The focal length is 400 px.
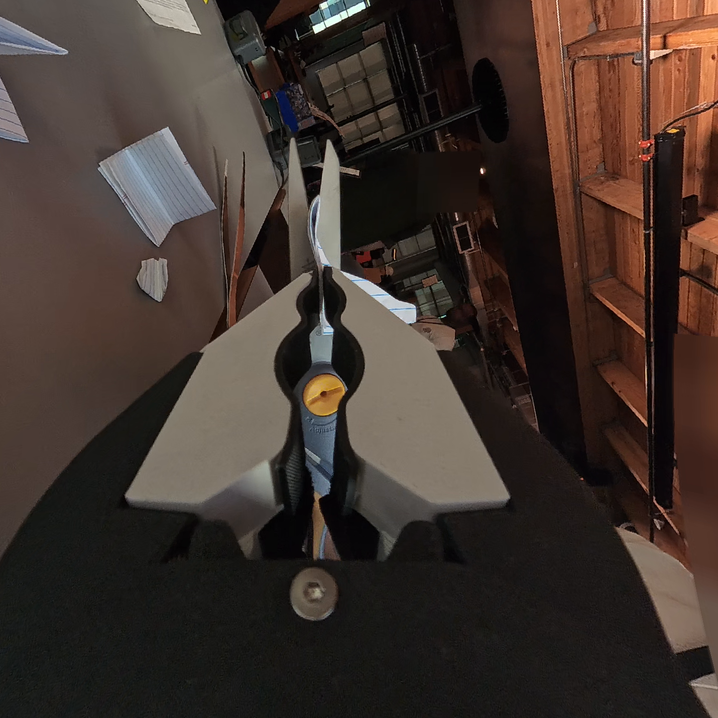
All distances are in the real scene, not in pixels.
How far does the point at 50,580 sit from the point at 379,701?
4.5cm

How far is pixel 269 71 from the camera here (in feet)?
9.692

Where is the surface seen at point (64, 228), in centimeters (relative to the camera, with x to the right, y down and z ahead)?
(-16.2, -7.2, 20.1)

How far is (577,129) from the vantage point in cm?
389.2

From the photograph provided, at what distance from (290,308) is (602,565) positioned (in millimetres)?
82

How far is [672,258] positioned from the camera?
3.123 m

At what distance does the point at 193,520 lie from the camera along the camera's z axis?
2.53 inches

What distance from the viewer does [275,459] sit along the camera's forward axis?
72 mm

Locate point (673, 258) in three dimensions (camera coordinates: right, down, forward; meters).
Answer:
(2.284, -0.774, 3.123)

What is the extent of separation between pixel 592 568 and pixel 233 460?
2.20 inches

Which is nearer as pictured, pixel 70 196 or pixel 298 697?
pixel 298 697

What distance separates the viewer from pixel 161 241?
28.6 cm

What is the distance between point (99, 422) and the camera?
196 mm

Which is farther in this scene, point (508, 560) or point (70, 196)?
point (70, 196)

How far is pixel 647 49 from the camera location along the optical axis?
239.7 cm

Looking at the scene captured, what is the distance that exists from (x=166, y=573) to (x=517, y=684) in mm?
42

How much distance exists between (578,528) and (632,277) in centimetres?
533.5

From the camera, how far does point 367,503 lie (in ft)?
0.249

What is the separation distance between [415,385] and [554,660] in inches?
1.87

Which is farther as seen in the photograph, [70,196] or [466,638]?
[70,196]

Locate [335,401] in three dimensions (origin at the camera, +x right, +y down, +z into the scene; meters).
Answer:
(-0.010, 0.014, 0.153)
